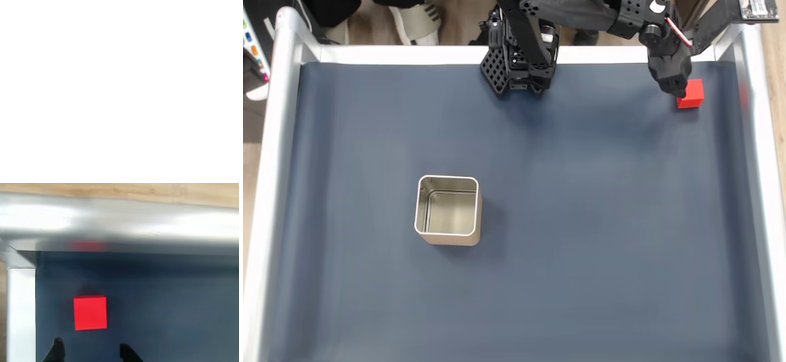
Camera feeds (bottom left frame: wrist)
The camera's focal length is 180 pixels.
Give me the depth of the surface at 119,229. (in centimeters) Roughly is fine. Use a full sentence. The surface at 119,229 appears at a camera distance of 11 cm.
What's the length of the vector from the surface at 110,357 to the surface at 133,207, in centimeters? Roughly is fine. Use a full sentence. Between the surface at 110,357 and the surface at 133,207, the distance is 14 cm.
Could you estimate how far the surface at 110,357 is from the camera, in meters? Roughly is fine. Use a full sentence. Relative to the camera, the surface at 110,357 sits at a depth of 0.18 m.
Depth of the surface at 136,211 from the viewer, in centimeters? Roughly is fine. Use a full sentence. The camera sees the surface at 136,211 at a depth of 11 cm.
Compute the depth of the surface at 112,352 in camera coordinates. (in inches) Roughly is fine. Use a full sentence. From where the picture was taken, the surface at 112,352 is about 7 in away.
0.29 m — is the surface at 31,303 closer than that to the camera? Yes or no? yes
